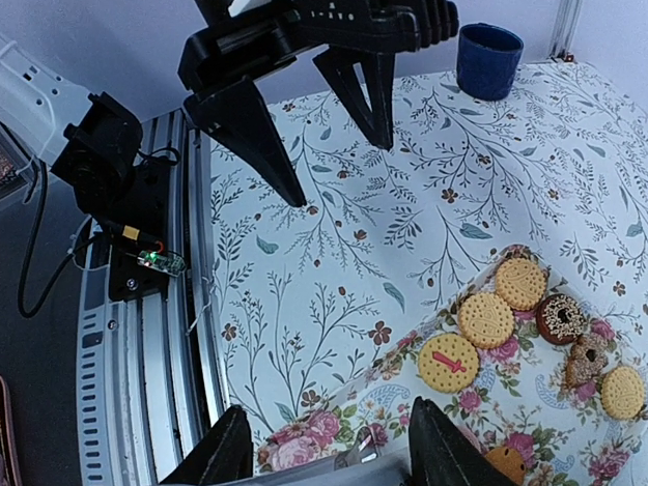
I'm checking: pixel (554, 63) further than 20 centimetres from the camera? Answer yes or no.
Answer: Yes
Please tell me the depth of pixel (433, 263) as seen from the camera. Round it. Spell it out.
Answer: Thirty-one centimetres
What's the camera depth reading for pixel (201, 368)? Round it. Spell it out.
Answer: Twenty-eight centimetres
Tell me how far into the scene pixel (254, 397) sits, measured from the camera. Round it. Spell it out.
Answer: Twenty-six centimetres
